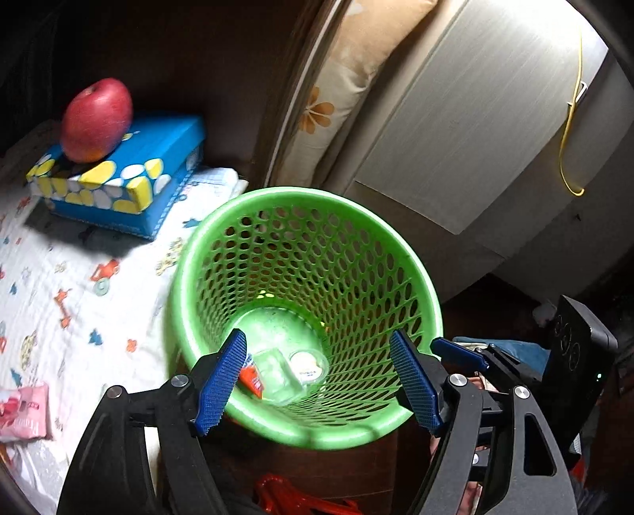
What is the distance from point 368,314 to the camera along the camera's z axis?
35.0 centimetres

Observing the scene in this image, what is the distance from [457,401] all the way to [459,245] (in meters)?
0.782

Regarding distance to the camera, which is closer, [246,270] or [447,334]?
[246,270]

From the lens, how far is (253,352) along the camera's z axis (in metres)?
0.379

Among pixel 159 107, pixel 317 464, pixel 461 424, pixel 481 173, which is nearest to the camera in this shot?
pixel 461 424

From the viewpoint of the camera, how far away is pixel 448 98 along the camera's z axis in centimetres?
35.2

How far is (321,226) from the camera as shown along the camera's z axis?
1.036 feet

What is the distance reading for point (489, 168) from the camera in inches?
17.61

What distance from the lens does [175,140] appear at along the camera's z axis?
0.200 metres

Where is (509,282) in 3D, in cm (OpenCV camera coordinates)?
(155.1, 10.2, 150.8)

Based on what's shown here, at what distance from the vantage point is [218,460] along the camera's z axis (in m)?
0.522

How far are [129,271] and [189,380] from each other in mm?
201

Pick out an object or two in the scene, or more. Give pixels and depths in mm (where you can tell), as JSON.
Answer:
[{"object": "tub", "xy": [277, 374], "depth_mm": 358}, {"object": "yellow cable", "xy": [570, 117]}, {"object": "blue tissue box", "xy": [130, 178], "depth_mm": 159}, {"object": "patterned bedsheet", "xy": [78, 297]}, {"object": "red apple", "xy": [96, 118]}, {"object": "white cupboard", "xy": [455, 130], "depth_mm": 404}]

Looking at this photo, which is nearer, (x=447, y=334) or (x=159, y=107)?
(x=159, y=107)

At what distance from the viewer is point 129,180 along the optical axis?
15.8 cm

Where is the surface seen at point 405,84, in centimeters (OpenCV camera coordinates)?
(18.4, -37.8, 36.8)

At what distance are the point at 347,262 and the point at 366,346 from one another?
12.7 cm

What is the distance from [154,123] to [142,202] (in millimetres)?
124
